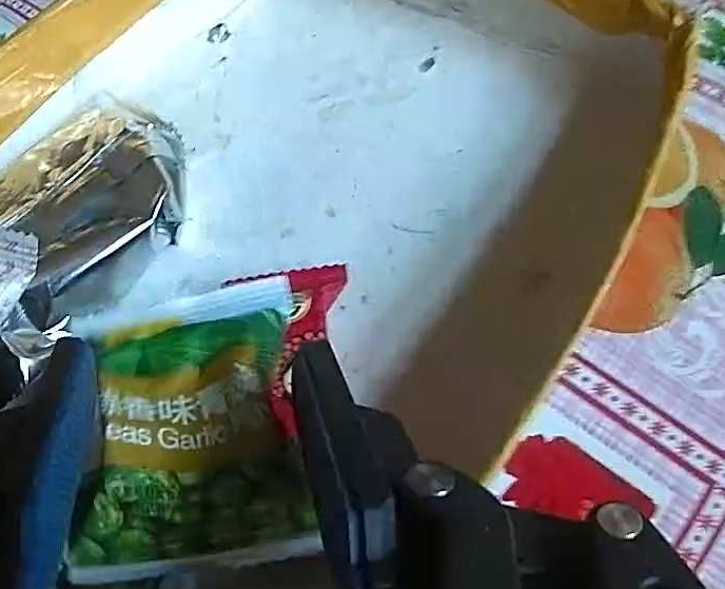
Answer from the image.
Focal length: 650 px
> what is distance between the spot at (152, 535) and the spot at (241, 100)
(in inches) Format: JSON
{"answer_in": 6.1}
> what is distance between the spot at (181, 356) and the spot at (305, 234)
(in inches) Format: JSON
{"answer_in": 2.6}
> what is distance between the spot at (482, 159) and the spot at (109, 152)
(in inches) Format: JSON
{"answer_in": 4.6}
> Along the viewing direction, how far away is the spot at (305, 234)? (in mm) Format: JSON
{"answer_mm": 189}
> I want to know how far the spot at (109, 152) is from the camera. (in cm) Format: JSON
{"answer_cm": 18.6}
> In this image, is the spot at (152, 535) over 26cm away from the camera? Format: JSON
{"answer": false}
